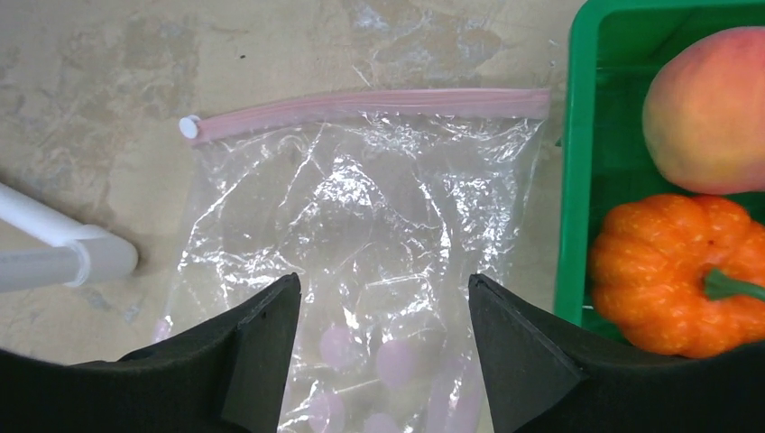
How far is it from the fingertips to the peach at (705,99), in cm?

15.4 centimeters.

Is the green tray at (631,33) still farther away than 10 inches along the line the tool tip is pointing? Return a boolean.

False

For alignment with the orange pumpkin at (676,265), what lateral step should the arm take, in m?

Right by 0.132 meters.

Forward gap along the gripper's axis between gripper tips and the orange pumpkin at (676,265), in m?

0.023 meters.

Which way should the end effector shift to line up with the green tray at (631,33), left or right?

Right.

